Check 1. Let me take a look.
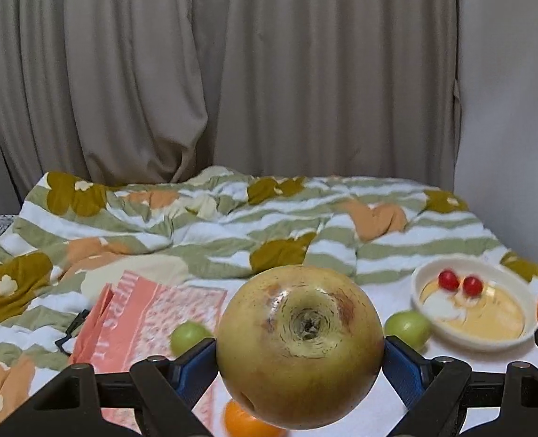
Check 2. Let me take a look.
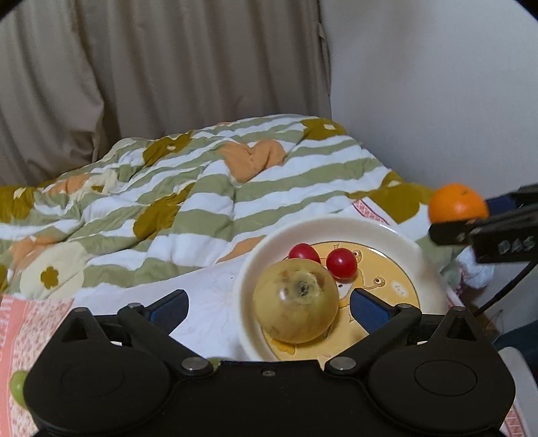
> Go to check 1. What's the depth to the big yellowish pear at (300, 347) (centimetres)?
11.2 centimeters
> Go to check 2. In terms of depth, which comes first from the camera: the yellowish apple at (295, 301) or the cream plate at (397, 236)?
the yellowish apple
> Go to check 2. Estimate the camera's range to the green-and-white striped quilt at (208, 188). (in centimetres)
64.0 centimeters
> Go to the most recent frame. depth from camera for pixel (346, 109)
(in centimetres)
104.7 centimeters
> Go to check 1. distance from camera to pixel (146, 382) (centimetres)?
8.4 centimeters
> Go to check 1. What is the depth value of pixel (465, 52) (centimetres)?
120.7 centimeters
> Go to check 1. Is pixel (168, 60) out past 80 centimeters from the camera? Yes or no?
yes
